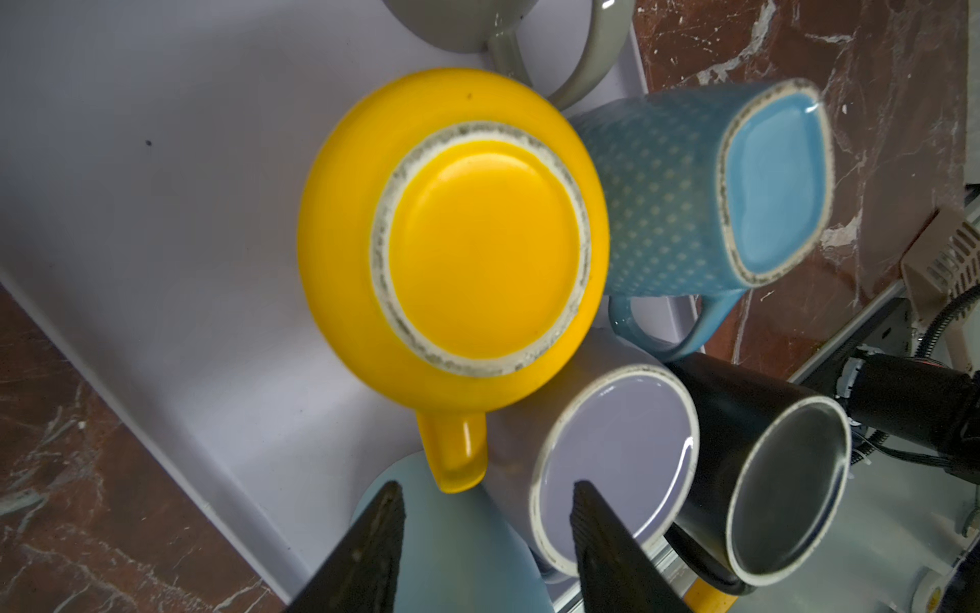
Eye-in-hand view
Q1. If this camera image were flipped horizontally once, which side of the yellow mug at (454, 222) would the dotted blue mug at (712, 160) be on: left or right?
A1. left

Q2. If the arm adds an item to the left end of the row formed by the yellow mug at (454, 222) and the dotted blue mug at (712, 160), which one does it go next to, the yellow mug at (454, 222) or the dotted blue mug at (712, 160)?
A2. the yellow mug

